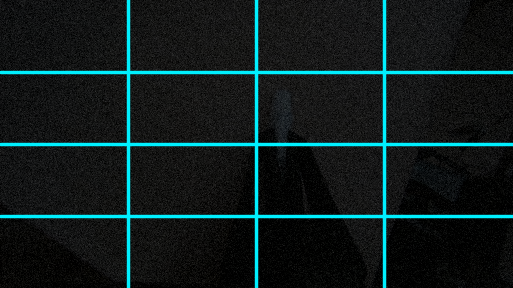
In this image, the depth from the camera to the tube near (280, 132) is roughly 0.119 meters.
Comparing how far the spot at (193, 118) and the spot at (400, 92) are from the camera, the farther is the spot at (400, 92).
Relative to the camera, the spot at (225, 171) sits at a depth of 0.122 meters.
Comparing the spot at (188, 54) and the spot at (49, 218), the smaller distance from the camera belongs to the spot at (49, 218).
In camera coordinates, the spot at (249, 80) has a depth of 0.139 meters.
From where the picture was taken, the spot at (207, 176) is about 0.120 meters away.
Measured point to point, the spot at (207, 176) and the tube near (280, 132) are 0.039 meters apart.
